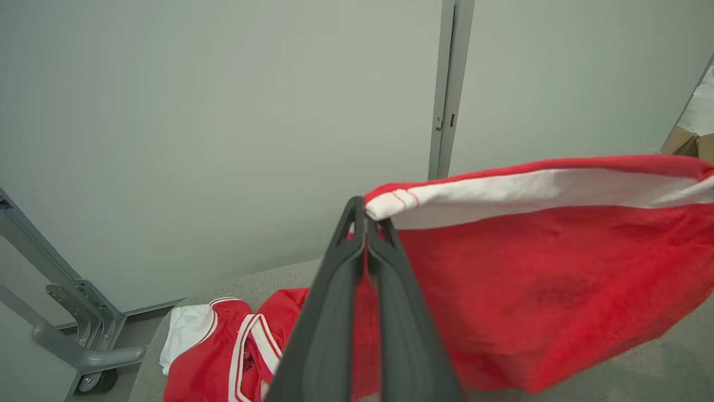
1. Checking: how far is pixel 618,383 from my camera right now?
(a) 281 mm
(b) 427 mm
a
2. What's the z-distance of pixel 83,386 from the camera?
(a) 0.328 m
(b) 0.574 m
b
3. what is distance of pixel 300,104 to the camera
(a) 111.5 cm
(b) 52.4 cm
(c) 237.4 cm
b
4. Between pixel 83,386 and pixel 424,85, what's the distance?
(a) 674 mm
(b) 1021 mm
b
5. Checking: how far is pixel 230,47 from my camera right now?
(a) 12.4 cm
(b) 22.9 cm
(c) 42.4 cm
c
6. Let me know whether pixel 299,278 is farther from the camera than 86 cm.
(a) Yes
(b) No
b
